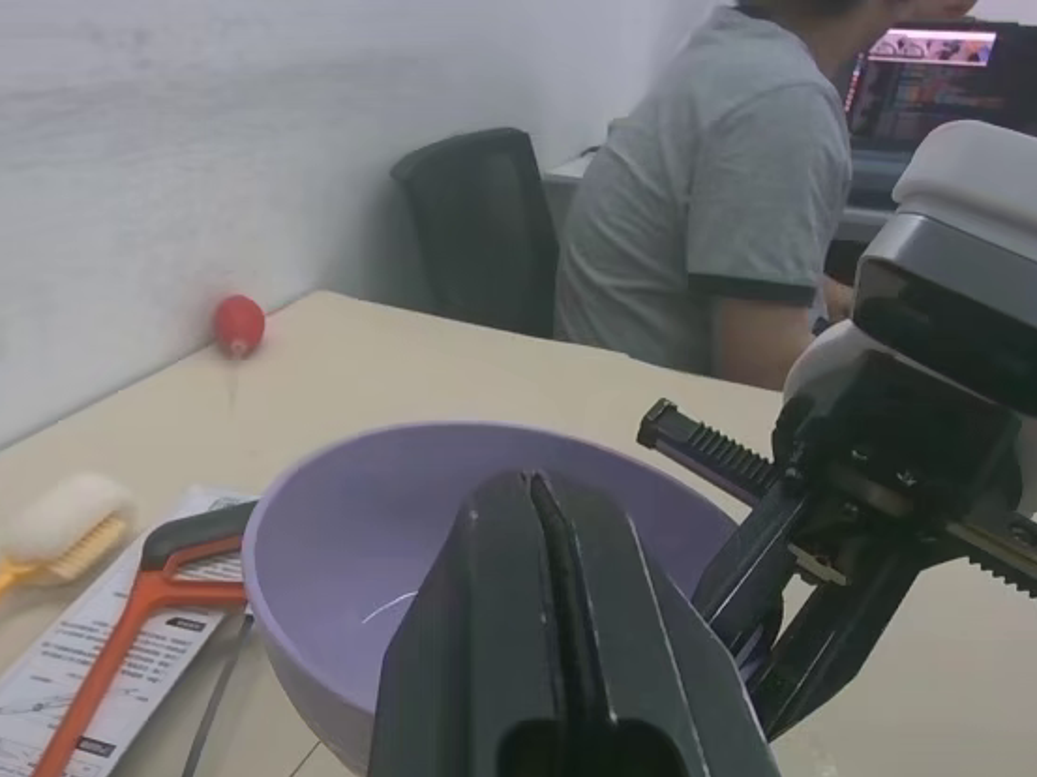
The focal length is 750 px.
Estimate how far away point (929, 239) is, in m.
0.126
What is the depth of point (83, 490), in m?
0.482
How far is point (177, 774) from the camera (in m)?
0.330
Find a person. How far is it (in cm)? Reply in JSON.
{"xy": [722, 169], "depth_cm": 79.1}
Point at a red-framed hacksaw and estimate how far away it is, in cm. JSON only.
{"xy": [160, 603], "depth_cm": 40.5}
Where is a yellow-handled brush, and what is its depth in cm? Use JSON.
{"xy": [47, 533], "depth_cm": 44.2}
